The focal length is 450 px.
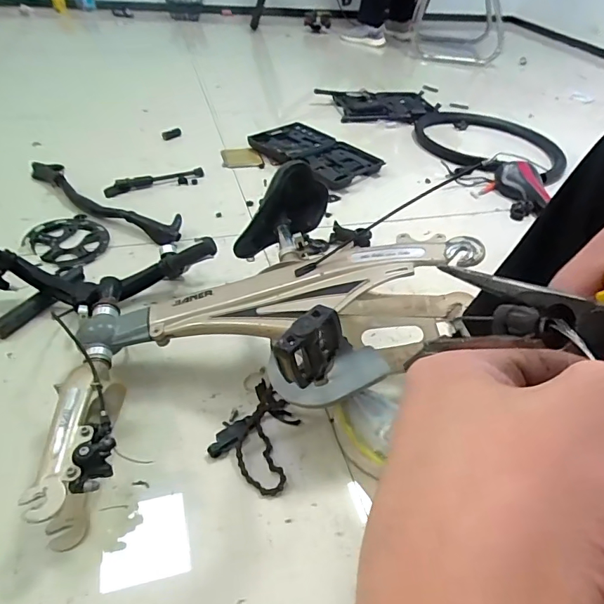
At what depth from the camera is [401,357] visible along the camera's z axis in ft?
2.41

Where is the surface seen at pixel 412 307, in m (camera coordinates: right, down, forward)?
(0.172, 0.008, 0.703)

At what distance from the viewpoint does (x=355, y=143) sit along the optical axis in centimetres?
181.7

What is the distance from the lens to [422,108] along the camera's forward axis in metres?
1.87

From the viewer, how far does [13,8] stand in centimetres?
220.0

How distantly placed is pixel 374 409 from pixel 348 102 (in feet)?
4.96

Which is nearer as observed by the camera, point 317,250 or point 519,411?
point 519,411

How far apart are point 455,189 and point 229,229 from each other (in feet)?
2.40

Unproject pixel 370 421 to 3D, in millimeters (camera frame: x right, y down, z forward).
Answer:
(98, 171, 649)

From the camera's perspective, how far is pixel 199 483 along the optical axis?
0.63 meters

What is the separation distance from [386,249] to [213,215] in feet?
2.05

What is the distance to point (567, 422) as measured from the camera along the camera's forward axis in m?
0.09

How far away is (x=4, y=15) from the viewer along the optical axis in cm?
220.6

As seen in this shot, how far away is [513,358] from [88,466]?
0.54 m

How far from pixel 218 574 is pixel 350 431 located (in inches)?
9.69

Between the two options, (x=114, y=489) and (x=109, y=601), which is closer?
(x=109, y=601)

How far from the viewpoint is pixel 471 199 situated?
1.34 meters

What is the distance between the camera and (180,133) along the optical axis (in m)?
1.47

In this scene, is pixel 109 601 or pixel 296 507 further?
pixel 296 507

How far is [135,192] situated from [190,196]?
141 millimetres

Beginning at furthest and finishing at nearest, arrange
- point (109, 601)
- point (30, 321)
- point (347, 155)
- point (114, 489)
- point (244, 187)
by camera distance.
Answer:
point (347, 155) → point (244, 187) → point (30, 321) → point (114, 489) → point (109, 601)

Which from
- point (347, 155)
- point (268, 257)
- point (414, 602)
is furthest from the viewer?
point (347, 155)

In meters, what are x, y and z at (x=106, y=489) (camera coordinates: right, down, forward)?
(-0.263, 0.252, 0.608)
